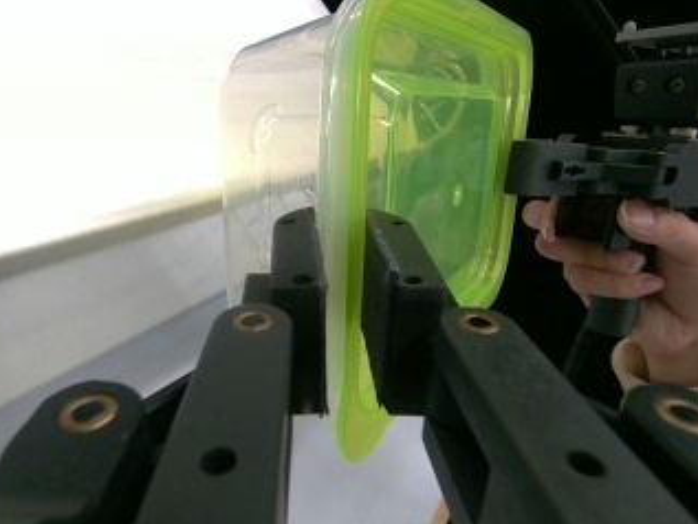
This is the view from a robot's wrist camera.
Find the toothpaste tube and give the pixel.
Not found.

